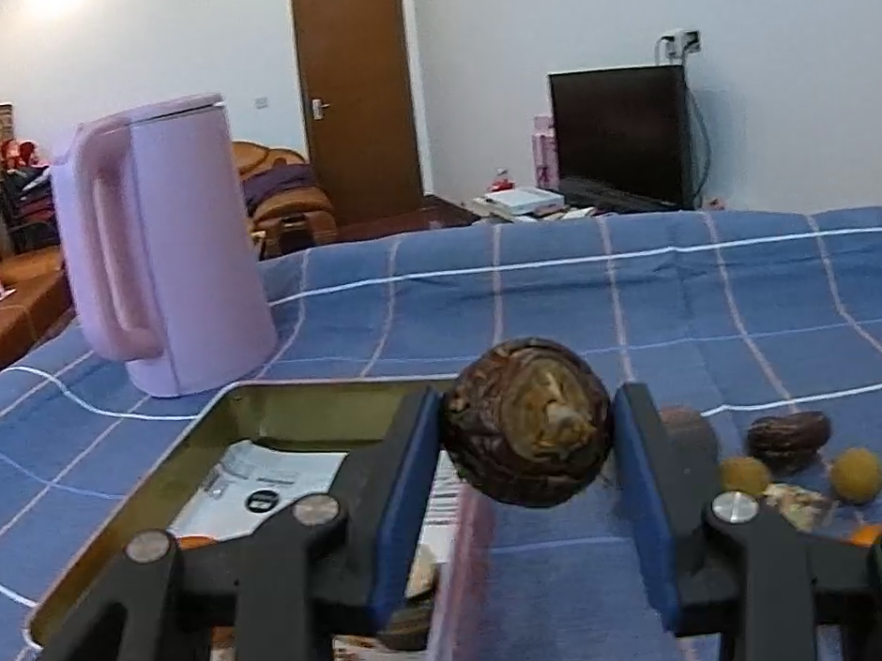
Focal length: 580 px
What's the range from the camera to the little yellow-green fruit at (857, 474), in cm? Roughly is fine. Approximately 21cm.
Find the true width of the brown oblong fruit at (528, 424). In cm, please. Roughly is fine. 4cm wide.
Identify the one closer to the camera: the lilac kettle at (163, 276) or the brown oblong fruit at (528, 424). the brown oblong fruit
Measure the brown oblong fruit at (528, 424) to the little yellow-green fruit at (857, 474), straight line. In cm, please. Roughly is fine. Estimated: 19cm.
